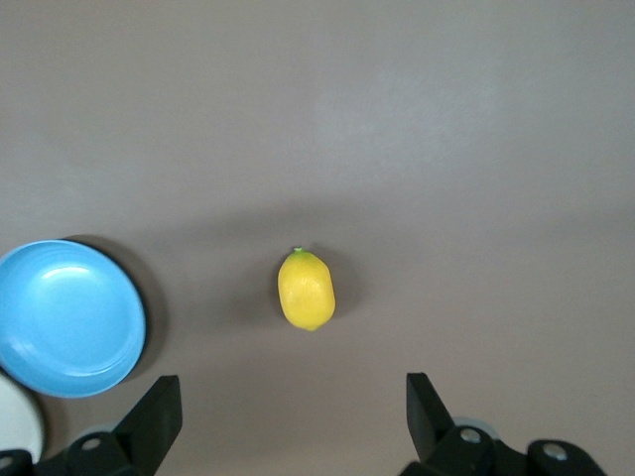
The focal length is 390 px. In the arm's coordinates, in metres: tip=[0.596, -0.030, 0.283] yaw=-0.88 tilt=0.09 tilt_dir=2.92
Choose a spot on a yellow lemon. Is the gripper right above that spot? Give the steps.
Yellow lemon: at (307, 289)
Spot straight below the gripper: (325, 248)
Offset right in the image ≈ -0.016 m
Offset up in the image ≈ -0.029 m
Image right, in the arm's axes = (cos(yaw), sin(yaw)) = (cos(-0.88), sin(-0.88)) = (0.637, -0.771)
Image up, in the arm's axes = (-sin(yaw), cos(yaw)) = (0.771, 0.637)
Move = offset right × image right + offset up × image up = -0.016 × (0.637, -0.771) + (-0.029) × (0.771, 0.637) = (-0.033, -0.006) m
Target = tip + move = (0.596, -0.030) + (-0.033, -0.006) = (0.563, -0.036) m
Distance to move = √((-0.033)² + (-0.006)²) = 0.034 m
Lined up (within 0.02 m)? 0.034 ≥ 0.02, so no
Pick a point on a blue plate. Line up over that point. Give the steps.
Blue plate: at (67, 317)
Spot straight below the gripper: (325, 248)
Offset right in the image ≈ -0.315 m
Offset up in the image ≈ -0.083 m
Image right, in the arm's axes = (cos(yaw), sin(yaw)) = (cos(-0.88), sin(-0.88)) = (0.637, -0.771)
Image up, in the arm's axes = (-sin(yaw), cos(yaw)) = (0.771, 0.637)
Move = offset right × image right + offset up × image up = -0.315 × (0.637, -0.771) + (-0.083) × (0.771, 0.637) = (-0.265, 0.190) m
Target = tip + move = (0.596, -0.030) + (-0.265, 0.190) = (0.331, 0.160) m
Distance to move = √((-0.265)² + 0.190²) = 0.326 m
Lined up already (within 0.02 m)? 0.326 ≥ 0.02, so no
